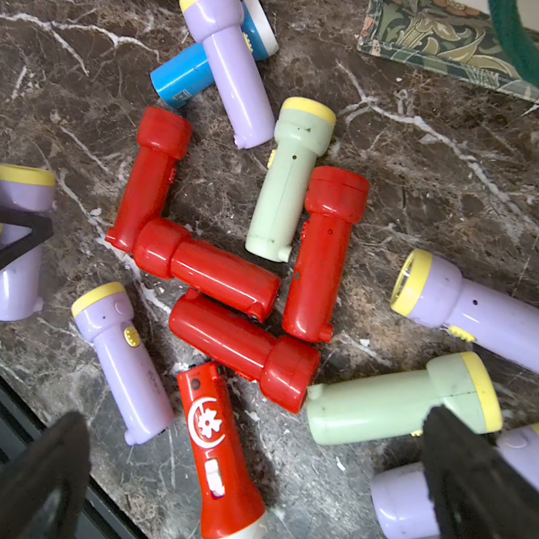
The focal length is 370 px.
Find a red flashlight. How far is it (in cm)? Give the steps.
Pixel: (335, 199)
Edges: (300, 338), (343, 170)
Size in pixels = √((343 − 300)² + (338 − 170)²) = 173 px
Actual size ≈ 11.9 cm
Depth = focal length × actual size ÷ size in pixels = 370 × 11.9 ÷ 173 = 25.5 cm
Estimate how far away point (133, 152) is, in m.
0.374
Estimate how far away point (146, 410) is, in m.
0.293
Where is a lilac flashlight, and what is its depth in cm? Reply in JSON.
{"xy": [100, 310], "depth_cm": 30.4}
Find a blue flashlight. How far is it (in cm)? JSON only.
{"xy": [181, 77], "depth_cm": 33.4}
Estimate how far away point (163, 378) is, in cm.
32.6
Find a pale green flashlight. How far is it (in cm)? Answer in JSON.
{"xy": [306, 119], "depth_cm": 28.5}
